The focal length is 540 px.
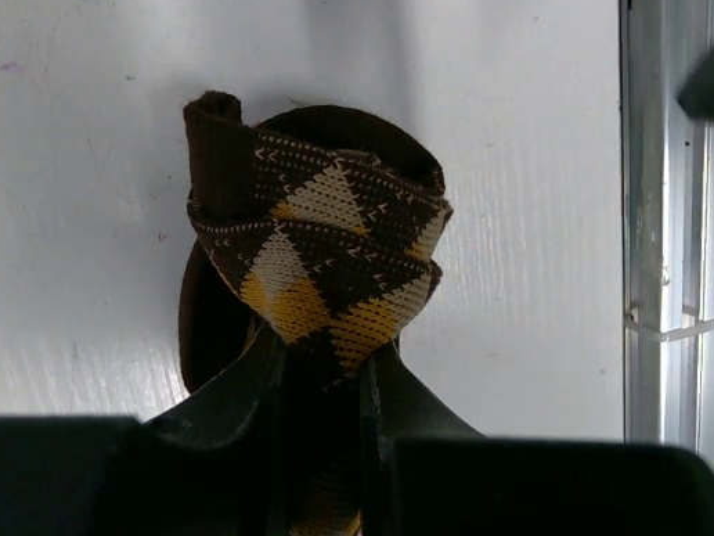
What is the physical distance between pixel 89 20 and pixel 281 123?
0.201 feet

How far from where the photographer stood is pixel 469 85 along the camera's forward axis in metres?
0.170

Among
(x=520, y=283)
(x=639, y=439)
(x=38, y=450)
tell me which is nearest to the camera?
(x=38, y=450)

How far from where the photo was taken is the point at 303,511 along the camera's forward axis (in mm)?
109

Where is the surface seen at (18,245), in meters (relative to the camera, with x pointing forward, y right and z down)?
(0.150, -0.095, -0.006)

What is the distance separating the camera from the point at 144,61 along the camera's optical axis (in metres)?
0.147

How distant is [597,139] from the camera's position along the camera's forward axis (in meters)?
0.185

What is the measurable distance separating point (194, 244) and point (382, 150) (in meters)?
0.056

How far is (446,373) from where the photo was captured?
0.631 ft

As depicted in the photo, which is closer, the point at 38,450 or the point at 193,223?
the point at 38,450

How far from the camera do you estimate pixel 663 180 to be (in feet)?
0.636

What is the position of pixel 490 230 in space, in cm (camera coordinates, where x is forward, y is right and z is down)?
(18.4, 4.5, -1.3)

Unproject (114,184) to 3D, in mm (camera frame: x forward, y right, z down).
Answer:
(152, -69, -24)

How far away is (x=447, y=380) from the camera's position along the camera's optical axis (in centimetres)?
19.3

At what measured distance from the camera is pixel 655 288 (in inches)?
8.09

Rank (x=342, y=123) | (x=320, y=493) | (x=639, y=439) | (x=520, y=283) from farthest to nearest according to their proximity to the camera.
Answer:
(x=639, y=439), (x=520, y=283), (x=342, y=123), (x=320, y=493)

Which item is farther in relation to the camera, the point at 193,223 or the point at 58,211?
the point at 58,211

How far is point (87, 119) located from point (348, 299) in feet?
0.307

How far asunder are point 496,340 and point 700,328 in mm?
89

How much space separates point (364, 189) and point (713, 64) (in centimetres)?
6.1

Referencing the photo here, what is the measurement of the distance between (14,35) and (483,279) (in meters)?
0.155

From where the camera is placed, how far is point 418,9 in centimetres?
16.1

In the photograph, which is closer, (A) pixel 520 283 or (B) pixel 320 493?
(B) pixel 320 493
